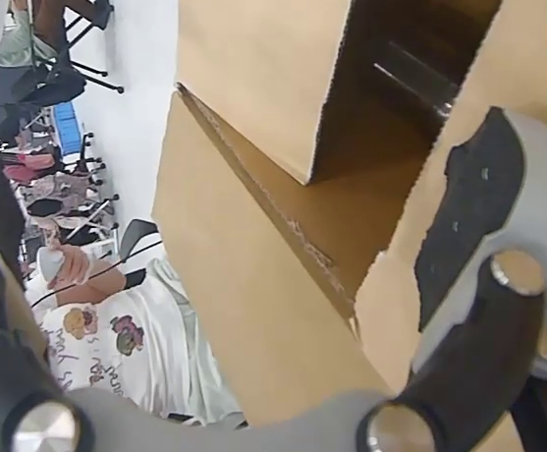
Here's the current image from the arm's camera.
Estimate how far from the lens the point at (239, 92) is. 24 cm
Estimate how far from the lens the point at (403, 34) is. 26 cm
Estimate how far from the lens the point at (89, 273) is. 113 cm
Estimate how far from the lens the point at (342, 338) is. 20 cm
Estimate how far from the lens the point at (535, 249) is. 8 cm
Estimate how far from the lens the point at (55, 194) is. 407 cm
